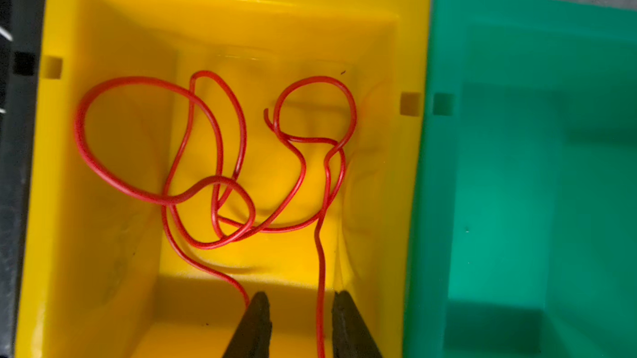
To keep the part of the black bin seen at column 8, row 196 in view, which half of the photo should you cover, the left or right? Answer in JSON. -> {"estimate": "right"}
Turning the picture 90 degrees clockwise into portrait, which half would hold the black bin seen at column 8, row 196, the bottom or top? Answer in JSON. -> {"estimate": "top"}
